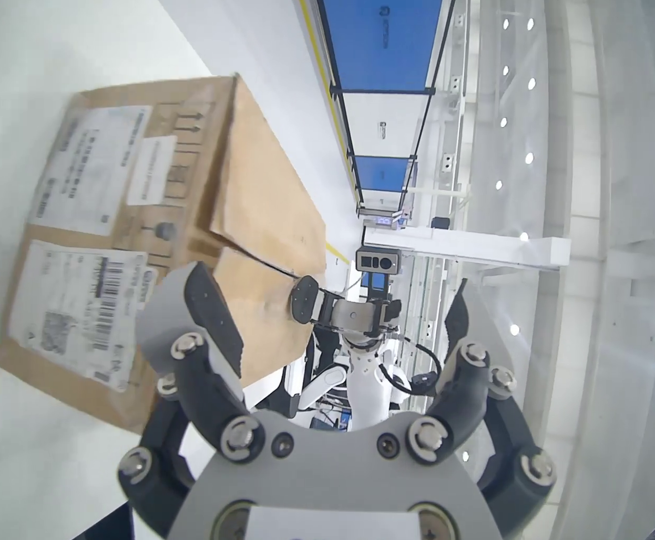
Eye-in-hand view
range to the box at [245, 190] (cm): 19
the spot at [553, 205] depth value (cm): 455
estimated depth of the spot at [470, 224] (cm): 558
